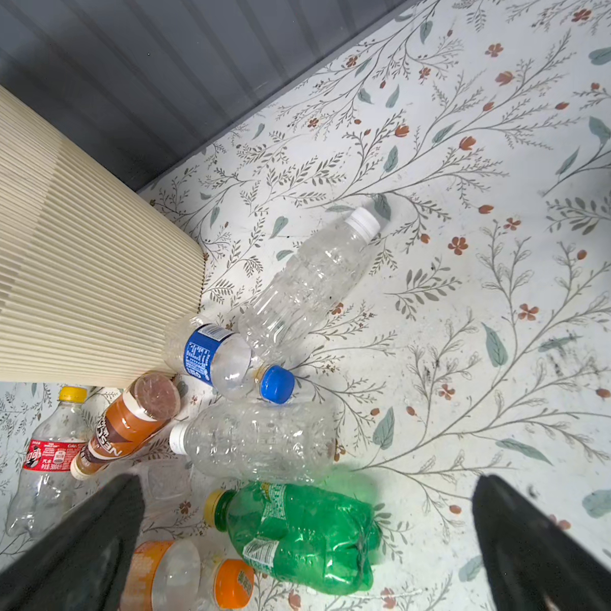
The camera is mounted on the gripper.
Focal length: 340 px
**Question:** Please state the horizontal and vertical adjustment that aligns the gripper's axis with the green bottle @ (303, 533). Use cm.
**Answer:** Left: 0.1 cm, then down: 17.8 cm

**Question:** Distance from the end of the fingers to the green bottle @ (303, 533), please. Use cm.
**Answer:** About 20.1 cm

